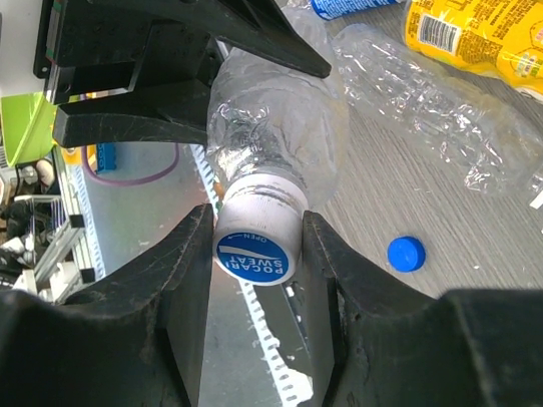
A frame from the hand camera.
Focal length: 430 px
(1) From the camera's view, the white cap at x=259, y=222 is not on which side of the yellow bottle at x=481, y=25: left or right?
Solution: right
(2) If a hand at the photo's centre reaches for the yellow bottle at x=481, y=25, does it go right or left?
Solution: right
